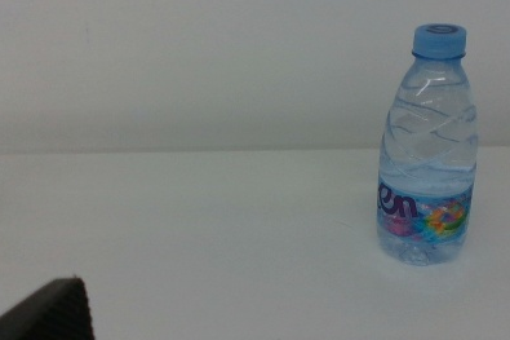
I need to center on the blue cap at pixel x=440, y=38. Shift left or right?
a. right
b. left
a.
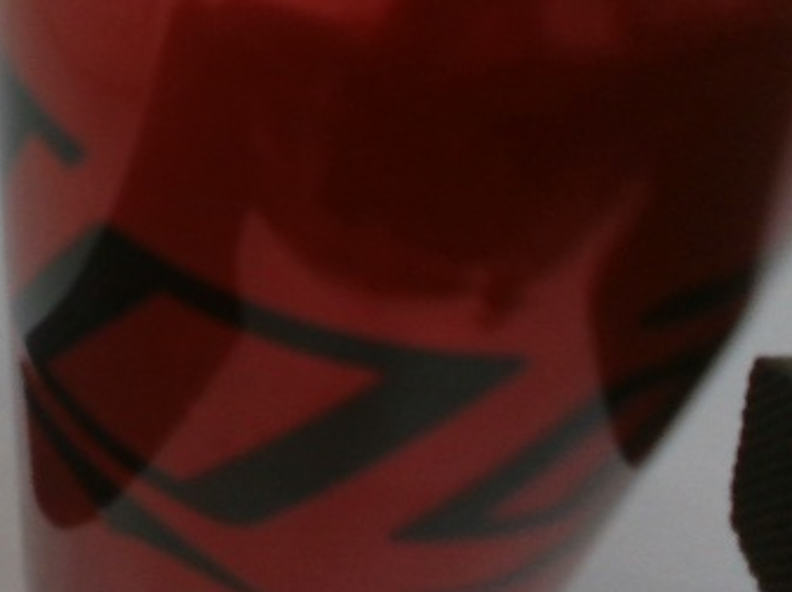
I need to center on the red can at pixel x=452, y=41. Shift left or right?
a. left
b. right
b.
